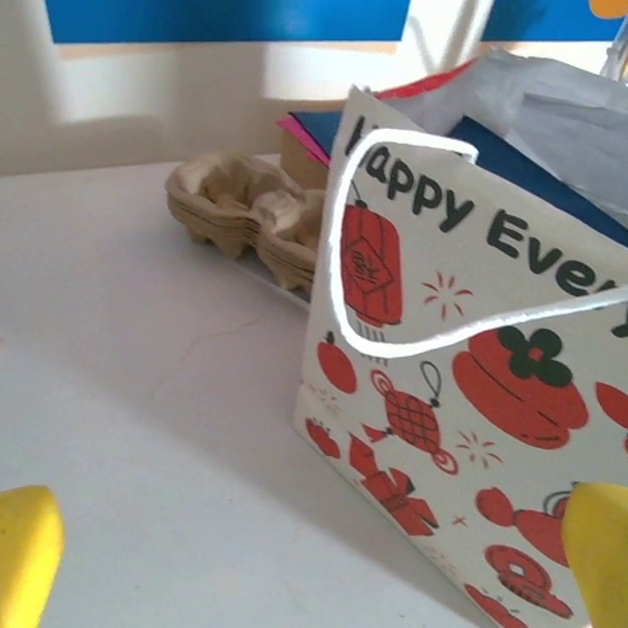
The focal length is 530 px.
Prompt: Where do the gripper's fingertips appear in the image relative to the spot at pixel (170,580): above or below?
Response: above

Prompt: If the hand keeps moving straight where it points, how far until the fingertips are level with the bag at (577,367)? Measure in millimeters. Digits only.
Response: 95

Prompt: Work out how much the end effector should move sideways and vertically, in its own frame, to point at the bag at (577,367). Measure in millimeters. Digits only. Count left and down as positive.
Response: -97, 27

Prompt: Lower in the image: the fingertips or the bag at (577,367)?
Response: the fingertips

